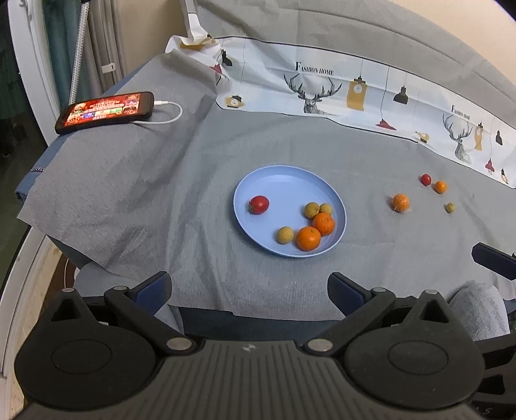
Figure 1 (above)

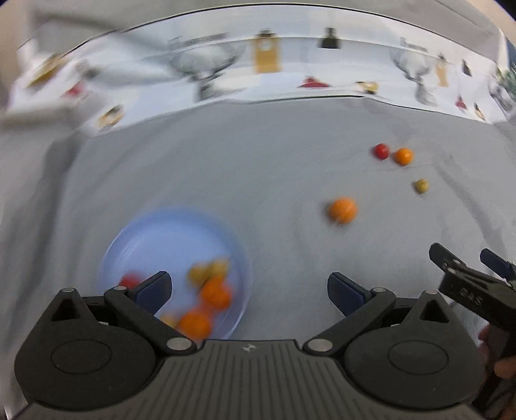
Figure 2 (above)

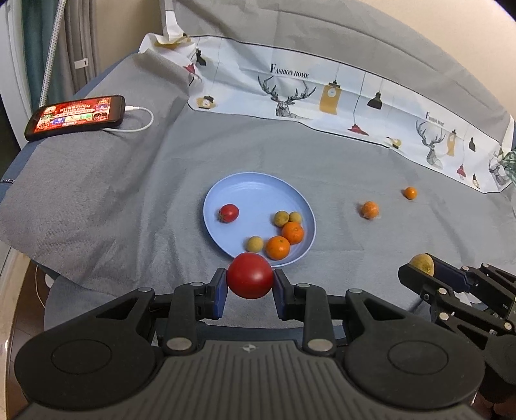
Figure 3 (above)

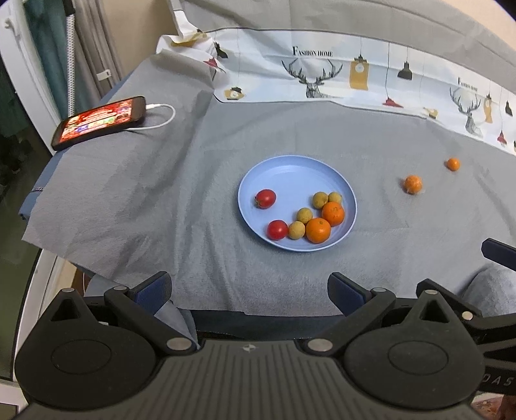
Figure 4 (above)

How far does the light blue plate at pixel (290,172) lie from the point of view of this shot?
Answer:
17.1 inches
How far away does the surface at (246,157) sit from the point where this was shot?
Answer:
18.5 inches
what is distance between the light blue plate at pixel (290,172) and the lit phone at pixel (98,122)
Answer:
13.4 inches
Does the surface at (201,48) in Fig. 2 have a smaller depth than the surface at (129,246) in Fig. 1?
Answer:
No
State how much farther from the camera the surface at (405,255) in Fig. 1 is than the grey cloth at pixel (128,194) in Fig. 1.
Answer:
4.2 inches
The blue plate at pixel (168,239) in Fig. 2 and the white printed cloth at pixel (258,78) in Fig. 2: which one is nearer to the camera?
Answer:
The blue plate
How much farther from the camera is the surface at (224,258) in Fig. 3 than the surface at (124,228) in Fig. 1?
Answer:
4.3 inches
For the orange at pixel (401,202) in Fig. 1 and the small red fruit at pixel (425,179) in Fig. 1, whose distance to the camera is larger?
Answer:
The small red fruit
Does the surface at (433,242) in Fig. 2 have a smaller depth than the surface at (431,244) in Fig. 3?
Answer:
Yes
